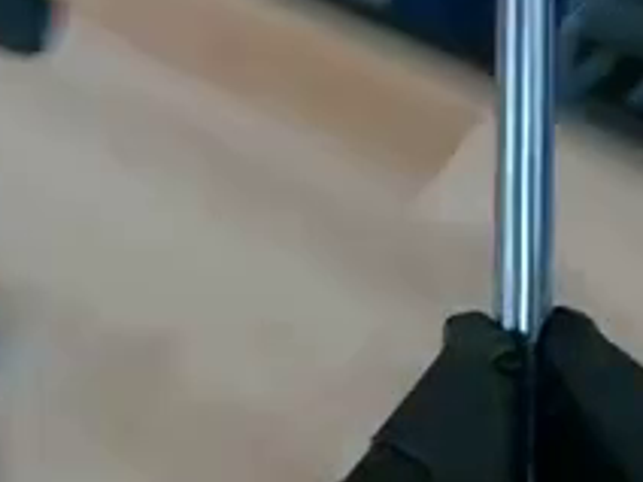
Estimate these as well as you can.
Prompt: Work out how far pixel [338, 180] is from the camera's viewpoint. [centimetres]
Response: 32.5 cm, roughly.

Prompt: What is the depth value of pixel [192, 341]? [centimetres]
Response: Somewhere near 30.0 cm.

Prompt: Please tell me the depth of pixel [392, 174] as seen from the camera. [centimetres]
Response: Approximately 32.3 cm.

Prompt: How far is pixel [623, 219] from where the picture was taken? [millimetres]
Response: Approximately 303 mm.

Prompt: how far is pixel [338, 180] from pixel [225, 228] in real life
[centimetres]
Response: Around 3.9 cm, point to point.

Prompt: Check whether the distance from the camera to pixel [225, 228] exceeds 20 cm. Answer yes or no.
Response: Yes

